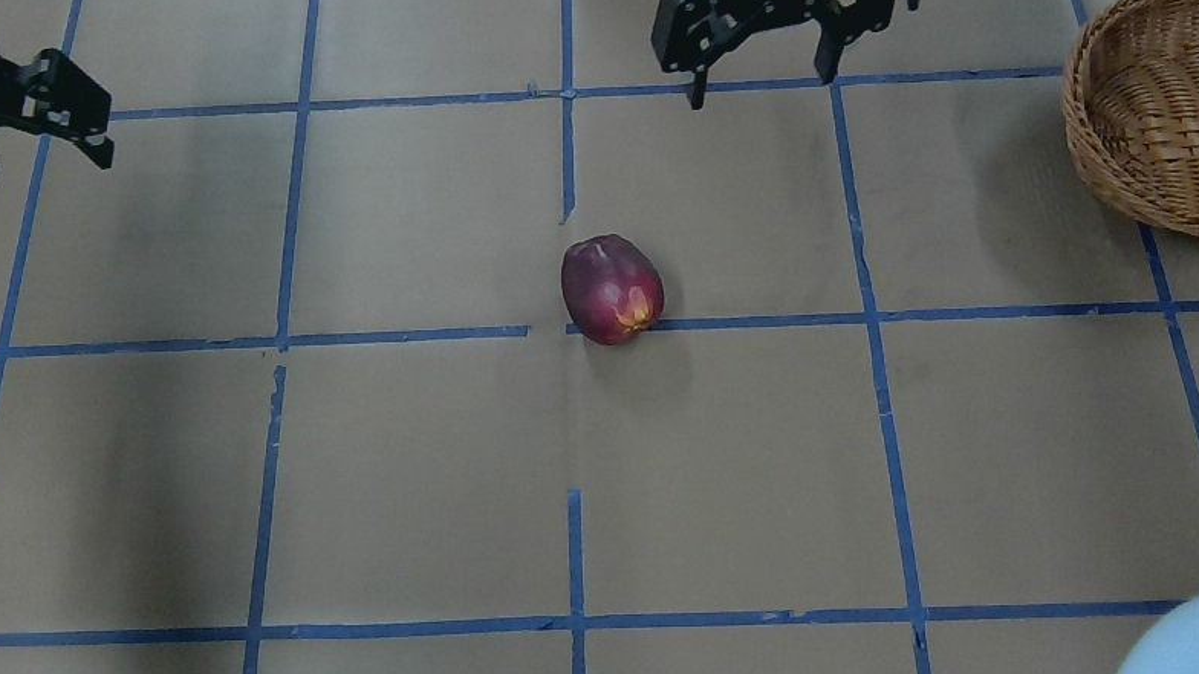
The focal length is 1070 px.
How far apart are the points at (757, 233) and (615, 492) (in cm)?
26.0
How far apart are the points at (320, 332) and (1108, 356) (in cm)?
63.9
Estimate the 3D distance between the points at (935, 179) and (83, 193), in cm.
75.4
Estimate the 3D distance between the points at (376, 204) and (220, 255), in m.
0.144
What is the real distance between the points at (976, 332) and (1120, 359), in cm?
11.0
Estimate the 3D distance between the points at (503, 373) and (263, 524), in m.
0.222
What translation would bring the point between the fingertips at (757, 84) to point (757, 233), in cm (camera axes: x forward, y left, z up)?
18.6, -3.7, -8.1
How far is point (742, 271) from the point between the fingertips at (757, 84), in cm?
20.8
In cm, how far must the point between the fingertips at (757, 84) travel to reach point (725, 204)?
21.1
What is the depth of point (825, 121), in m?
0.951
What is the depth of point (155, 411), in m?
0.874
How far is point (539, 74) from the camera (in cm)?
99.1
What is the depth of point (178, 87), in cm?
100.7
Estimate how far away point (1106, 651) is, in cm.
76.1
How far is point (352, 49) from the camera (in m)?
1.020
